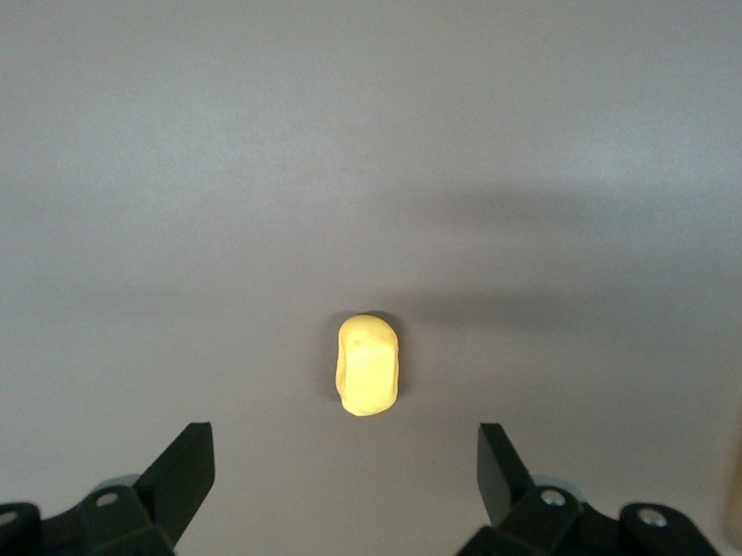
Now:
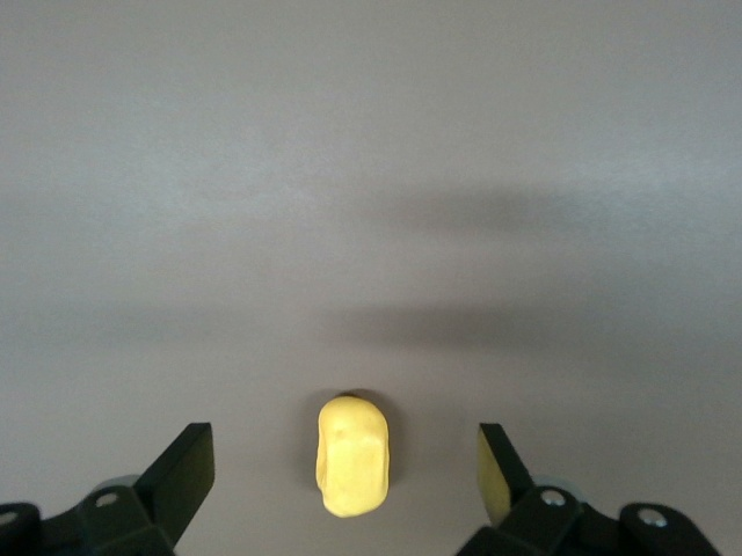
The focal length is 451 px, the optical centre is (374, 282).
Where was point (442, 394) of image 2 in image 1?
[444, 316]
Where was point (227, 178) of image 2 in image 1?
[263, 126]
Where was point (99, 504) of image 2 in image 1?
on the gripper
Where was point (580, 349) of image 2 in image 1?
[563, 278]
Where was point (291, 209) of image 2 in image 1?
[318, 153]
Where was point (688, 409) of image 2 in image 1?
[655, 332]
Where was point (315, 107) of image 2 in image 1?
[340, 64]
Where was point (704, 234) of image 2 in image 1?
[672, 178]
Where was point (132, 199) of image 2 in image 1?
[182, 144]
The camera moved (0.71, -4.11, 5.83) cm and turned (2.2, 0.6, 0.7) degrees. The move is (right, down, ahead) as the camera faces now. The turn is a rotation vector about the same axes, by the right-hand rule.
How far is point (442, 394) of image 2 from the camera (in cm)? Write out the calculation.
Match in image 1: (444, 316)
Lens distortion: small
Corrected for the turn = (444, 316) rotated by (-2.2, -0.6, -0.7) degrees = (440, 333)
Shift in y = 333 − 394 = -61 px
Pixels from centre = 333 − 282 = 51 px
Depth = (focal length × move down − pixels from centre × move ahead) / shift = (451 × (-4.11) − 51 × 5.83) / (-61) = (-1853.61 − 297.33) / (-61) = -2150.94 / (-61) = 35.3 cm
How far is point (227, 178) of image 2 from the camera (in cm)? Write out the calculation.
Match in image 1: (263, 126)
Lens distortion: small
Corrected for the turn = (263, 126) rotated by (-2.2, -0.6, -0.7) degrees = (258, 146)
Shift in y = 146 − 178 = -32 px
Pixels from centre = 146 − 282 = -136 px
Depth = (focal length × move down − pixels from centre × move ahead) / shift = (451 × (-4.11) − (-136) × 5.83) / (-32) = (-1853.61 − (-792.88)) / (-32) = -1060.73 / (-32) = 33.1 cm
